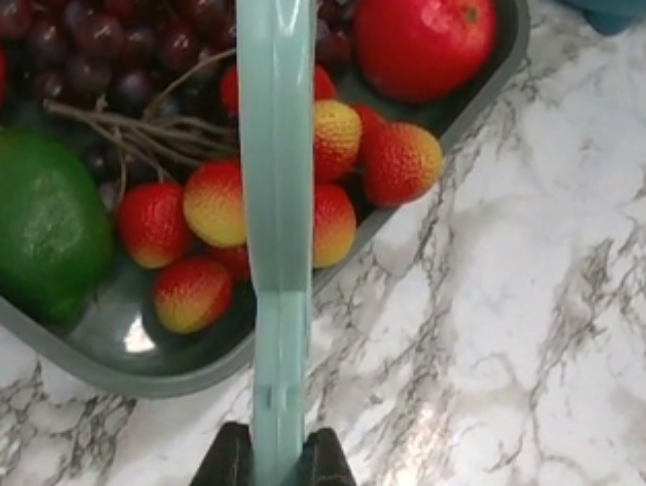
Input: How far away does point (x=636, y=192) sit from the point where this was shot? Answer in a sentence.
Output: From the lens, point (x=636, y=192) is about 55.3 cm away.
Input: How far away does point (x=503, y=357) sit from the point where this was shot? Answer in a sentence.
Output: From the lens, point (x=503, y=357) is about 46.9 cm away.
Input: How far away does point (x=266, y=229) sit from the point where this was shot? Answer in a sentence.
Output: From the lens, point (x=266, y=229) is about 12.1 cm away.
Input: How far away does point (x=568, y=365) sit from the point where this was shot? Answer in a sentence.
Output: From the lens, point (x=568, y=365) is about 48.3 cm away.
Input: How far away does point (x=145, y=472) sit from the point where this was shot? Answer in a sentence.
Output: From the lens, point (x=145, y=472) is about 37.4 cm away.
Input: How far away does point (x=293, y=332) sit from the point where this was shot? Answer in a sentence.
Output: From the lens, point (x=293, y=332) is about 12.7 cm away.
